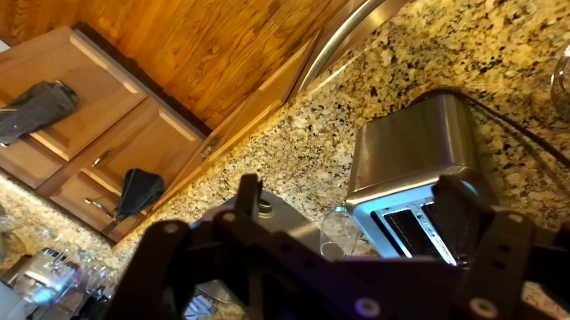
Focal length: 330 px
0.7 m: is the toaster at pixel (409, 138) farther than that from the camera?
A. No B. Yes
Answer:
A. No
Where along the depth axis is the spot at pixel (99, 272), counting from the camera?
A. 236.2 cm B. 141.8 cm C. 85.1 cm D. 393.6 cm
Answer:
B. 141.8 cm
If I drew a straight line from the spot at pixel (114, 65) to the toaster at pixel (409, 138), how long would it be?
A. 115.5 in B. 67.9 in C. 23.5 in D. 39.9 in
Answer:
B. 67.9 in
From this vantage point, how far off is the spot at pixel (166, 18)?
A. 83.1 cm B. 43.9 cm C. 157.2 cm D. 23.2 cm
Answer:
C. 157.2 cm
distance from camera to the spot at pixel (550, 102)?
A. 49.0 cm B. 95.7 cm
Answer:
A. 49.0 cm
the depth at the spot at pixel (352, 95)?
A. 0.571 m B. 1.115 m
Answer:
A. 0.571 m
